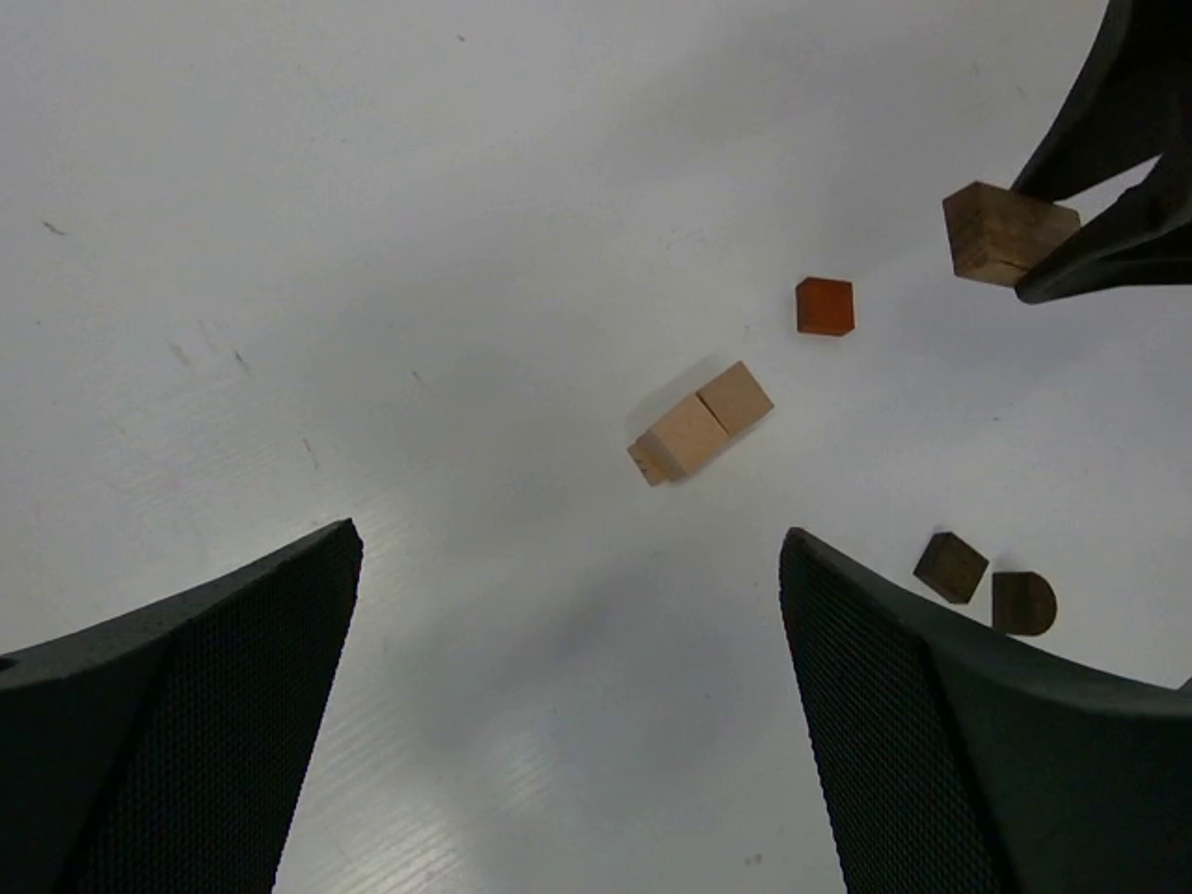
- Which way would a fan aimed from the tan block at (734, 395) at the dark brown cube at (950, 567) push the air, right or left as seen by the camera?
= right
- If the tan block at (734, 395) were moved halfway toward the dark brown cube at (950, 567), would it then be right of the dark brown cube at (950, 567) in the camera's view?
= no
